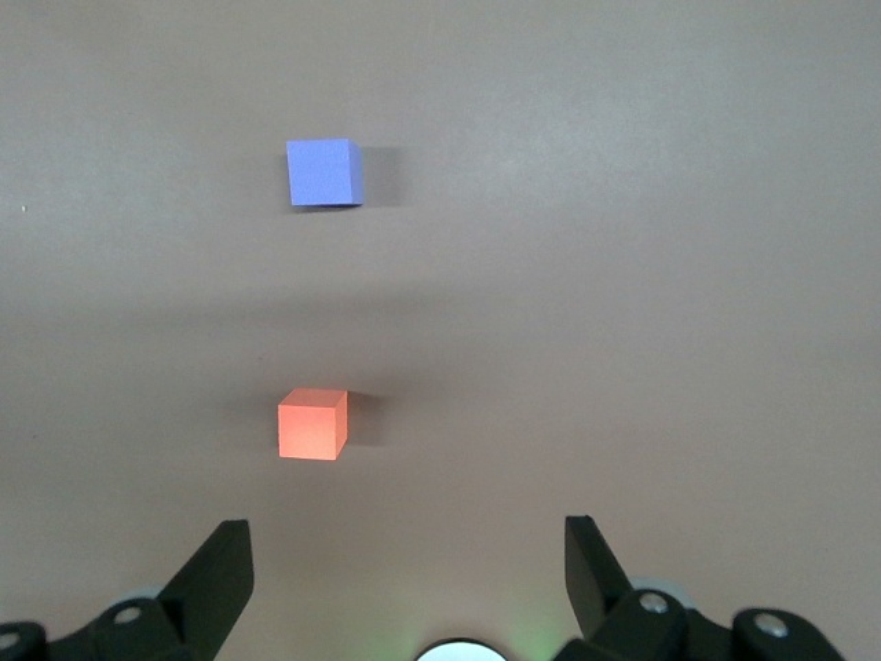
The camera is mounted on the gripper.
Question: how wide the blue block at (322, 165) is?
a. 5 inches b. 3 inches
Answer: b

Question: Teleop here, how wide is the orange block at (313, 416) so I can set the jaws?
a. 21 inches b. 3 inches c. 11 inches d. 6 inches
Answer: b

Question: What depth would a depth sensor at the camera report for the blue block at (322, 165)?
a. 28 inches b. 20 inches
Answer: b

